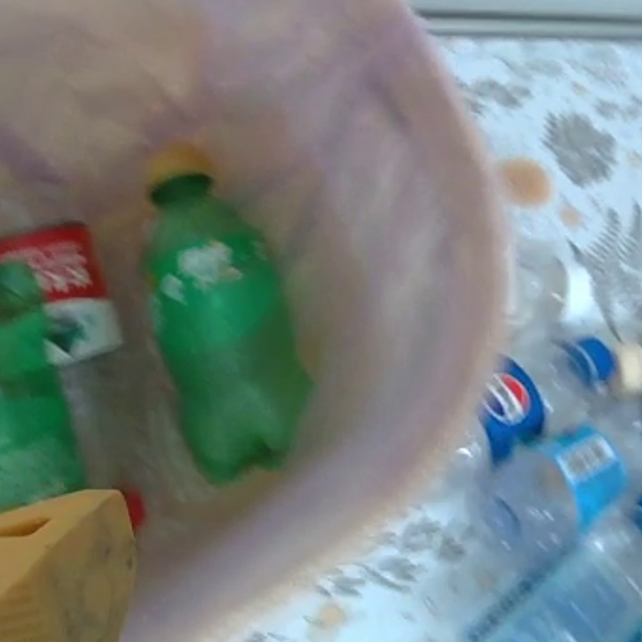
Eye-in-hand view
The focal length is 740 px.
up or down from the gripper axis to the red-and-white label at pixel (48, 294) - Down.
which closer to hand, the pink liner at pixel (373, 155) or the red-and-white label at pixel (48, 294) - The pink liner.
